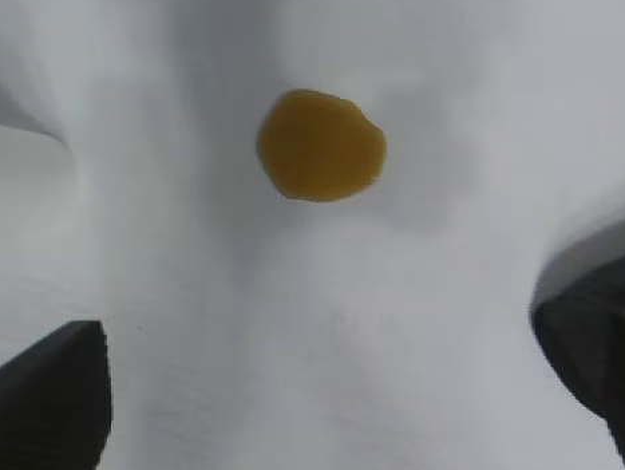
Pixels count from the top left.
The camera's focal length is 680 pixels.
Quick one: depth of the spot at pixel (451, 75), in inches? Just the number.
12

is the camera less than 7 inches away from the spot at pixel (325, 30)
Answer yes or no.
no

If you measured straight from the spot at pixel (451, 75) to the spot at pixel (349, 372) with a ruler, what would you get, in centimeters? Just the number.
14

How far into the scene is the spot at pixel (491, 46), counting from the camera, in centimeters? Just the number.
29

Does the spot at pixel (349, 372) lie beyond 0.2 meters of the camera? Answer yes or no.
yes

